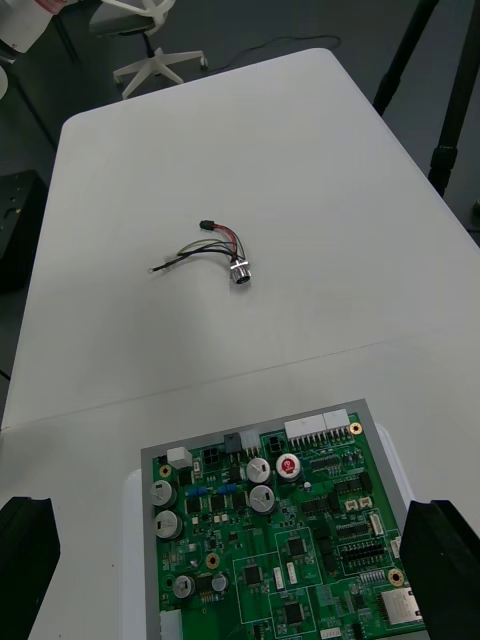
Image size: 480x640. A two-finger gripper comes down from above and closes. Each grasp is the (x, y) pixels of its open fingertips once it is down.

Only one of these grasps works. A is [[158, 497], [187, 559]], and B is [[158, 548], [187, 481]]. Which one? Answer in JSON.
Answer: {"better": "B", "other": "finger_hits_object"}

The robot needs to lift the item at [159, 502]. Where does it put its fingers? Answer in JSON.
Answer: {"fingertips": [[141, 523], [192, 486]]}

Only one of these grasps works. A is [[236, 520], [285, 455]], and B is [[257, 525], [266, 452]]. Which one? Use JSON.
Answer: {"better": "B", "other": "blocked"}

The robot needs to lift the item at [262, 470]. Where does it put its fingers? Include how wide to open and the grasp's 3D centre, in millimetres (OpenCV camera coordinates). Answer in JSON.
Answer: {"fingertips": [[253, 448], [271, 530]], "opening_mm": 59, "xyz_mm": [21, 125, 294]}

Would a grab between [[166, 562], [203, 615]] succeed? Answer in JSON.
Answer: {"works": true}

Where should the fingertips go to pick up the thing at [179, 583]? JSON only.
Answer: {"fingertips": [[166, 598], [203, 573]]}

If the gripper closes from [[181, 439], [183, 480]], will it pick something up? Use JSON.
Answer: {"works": true}

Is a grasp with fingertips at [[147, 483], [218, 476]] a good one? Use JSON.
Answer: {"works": false, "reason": "slips"}

